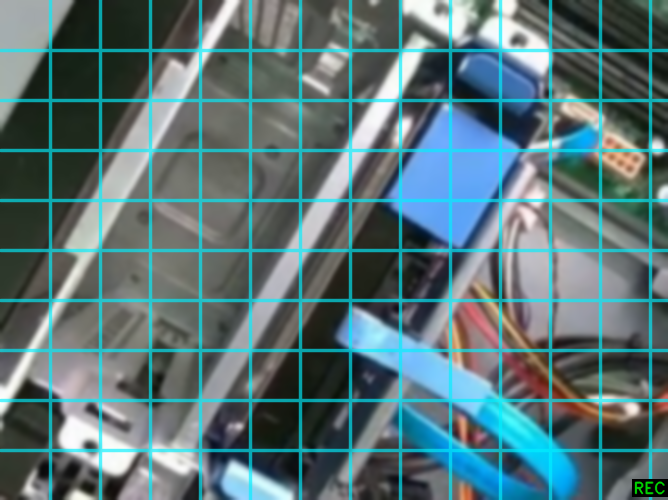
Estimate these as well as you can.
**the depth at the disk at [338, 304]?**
19.1 cm

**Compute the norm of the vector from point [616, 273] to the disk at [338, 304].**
19.9 cm

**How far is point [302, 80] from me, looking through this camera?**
32.9 cm

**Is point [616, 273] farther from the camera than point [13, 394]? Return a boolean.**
True

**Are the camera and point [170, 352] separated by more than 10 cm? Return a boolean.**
True

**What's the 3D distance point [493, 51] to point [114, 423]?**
12.1 cm

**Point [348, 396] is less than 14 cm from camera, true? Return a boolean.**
False

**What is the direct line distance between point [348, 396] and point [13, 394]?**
7.4 cm

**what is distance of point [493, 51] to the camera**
18.5 cm

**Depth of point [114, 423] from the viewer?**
19.1 cm

